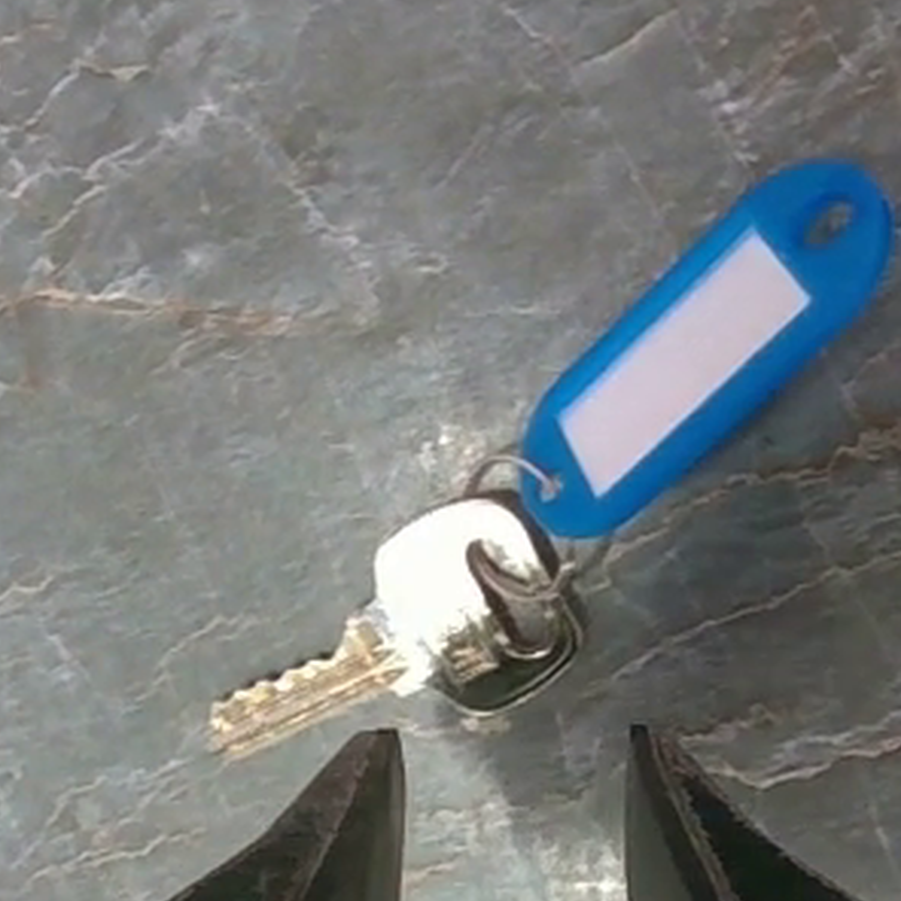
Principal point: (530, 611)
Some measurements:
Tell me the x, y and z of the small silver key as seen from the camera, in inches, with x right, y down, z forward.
(-0.3, 0.1, 6.2)
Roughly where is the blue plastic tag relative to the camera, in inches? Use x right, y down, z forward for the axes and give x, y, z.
(0.8, -1.2, 5.2)
